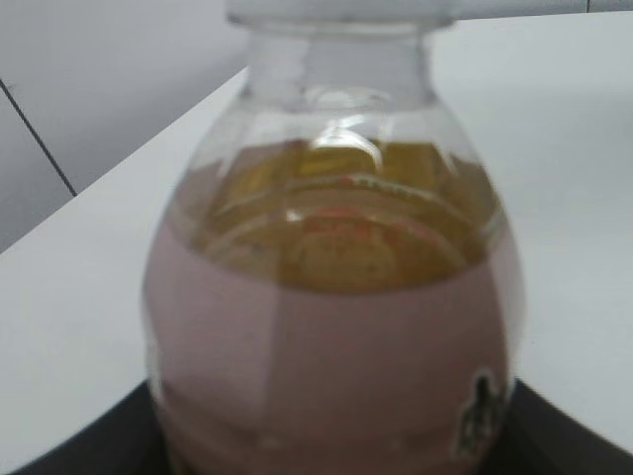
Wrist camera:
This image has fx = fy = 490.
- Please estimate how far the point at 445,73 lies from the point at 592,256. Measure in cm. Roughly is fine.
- 28 cm
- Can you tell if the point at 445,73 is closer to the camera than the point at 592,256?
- No
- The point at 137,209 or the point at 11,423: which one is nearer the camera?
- The point at 11,423
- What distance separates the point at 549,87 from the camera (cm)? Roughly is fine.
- 43 cm
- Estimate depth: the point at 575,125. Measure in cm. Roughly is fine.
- 37 cm
